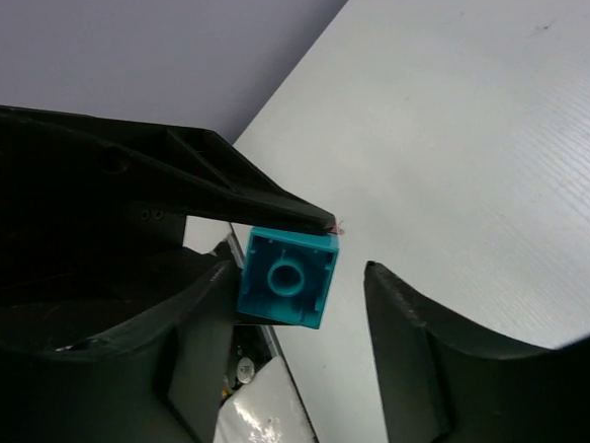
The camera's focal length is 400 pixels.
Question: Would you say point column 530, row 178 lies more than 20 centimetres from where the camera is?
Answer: yep

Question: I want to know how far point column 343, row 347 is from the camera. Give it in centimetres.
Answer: 40.0 centimetres

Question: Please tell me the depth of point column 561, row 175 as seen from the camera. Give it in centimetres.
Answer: 30.9 centimetres

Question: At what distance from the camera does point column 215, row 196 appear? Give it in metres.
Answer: 0.138 metres

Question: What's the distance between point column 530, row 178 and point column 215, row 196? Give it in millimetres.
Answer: 292 millimetres

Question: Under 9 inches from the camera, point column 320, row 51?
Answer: nope

